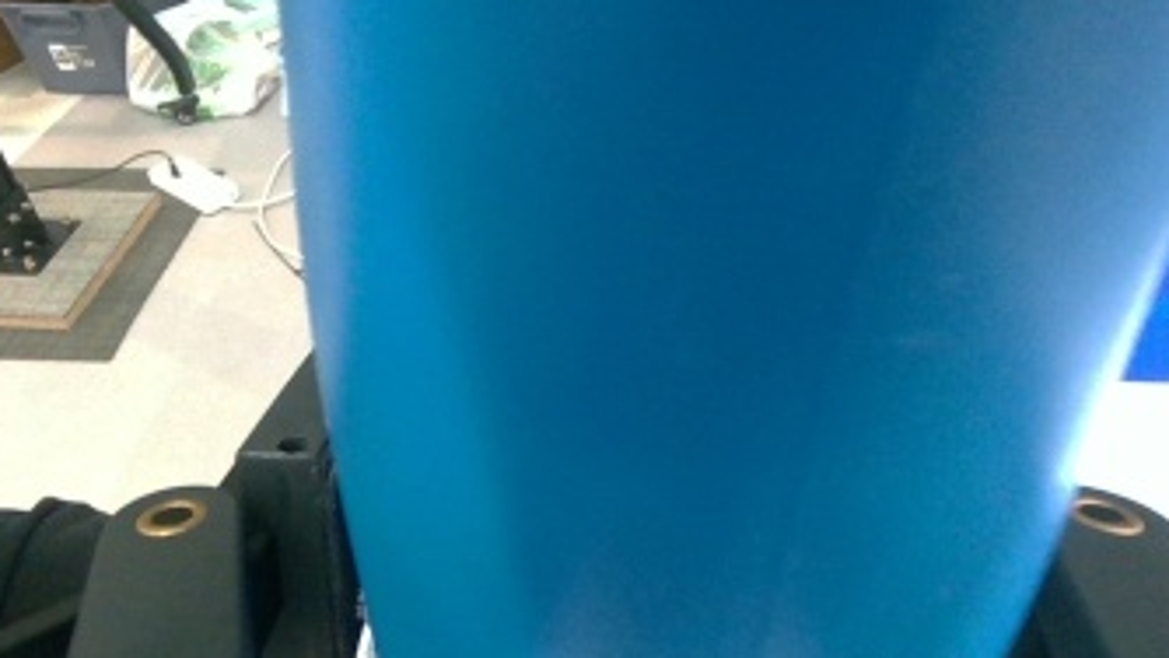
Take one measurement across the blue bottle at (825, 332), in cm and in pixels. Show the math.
True size: about 5.5 cm
Edge pixels: (316, 332), (1132, 332)
Size in pixels = 1132 - 316 = 816 px
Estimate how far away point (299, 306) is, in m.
1.416
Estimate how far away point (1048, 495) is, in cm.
5.5
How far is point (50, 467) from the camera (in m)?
1.135
